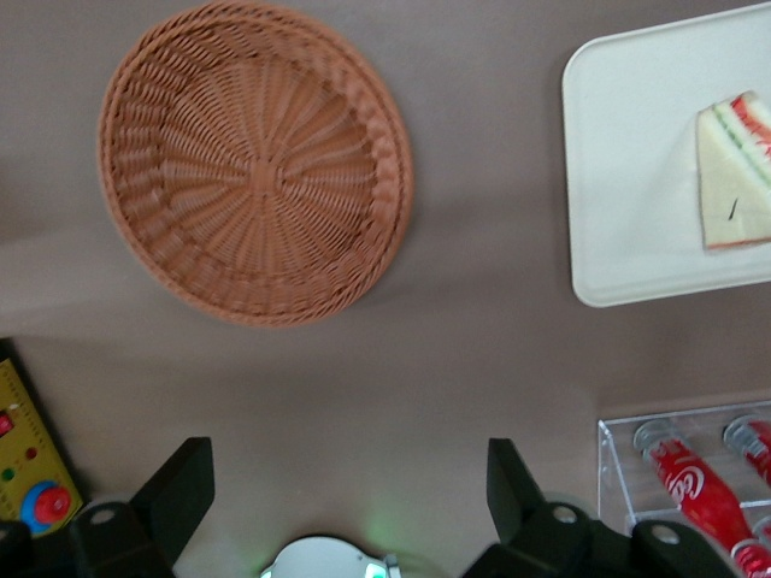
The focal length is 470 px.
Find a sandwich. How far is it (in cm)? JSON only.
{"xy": [737, 175], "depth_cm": 45.6}
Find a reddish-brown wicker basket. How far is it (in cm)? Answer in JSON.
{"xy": [255, 163], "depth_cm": 46.5}
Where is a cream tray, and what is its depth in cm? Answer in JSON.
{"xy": [627, 181], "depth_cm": 46.8}
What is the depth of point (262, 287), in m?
0.502
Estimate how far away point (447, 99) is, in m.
0.447
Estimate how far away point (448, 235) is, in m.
0.497
